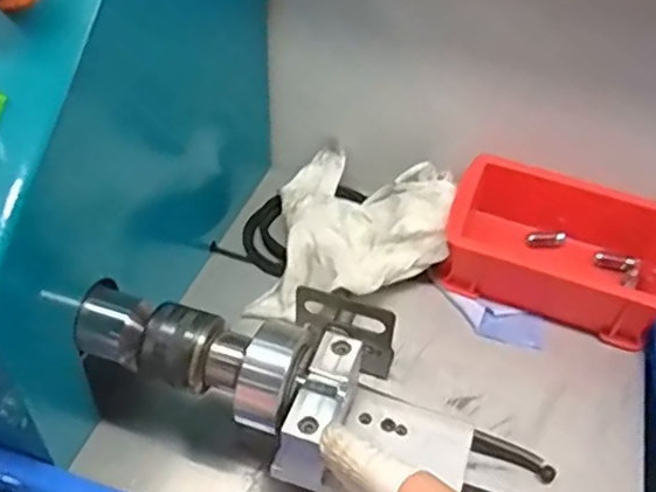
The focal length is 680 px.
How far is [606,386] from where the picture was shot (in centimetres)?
42.8

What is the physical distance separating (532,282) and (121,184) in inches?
11.78

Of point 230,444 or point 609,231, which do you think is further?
point 609,231

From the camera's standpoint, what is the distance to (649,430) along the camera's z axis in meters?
0.404

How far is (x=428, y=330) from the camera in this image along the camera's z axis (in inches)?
17.84

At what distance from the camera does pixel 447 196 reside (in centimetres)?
47.2

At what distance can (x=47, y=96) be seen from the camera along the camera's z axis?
0.964 feet

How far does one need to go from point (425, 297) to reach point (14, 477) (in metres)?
0.271

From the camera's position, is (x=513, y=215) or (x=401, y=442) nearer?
(x=401, y=442)

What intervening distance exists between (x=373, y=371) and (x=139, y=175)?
229 millimetres

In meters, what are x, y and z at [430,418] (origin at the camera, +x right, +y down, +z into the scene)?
(0.056, 0.094, 0.373)

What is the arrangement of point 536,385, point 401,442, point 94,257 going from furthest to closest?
point 94,257 → point 536,385 → point 401,442

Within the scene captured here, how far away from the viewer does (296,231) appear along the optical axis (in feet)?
1.559

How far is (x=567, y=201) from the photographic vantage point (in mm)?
489

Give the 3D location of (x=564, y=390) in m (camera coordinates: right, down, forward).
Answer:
(0.147, 0.090, 0.424)

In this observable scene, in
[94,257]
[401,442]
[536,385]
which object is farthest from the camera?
[94,257]

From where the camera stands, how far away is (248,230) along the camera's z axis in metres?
0.516

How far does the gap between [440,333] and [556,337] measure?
0.078m

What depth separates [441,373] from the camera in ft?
1.412

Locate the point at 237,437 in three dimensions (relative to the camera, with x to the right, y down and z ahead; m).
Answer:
(-0.051, 0.110, 0.395)

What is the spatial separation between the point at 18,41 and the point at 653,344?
1.311 ft

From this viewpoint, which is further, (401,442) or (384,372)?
(384,372)

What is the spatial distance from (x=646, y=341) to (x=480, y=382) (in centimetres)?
11.6
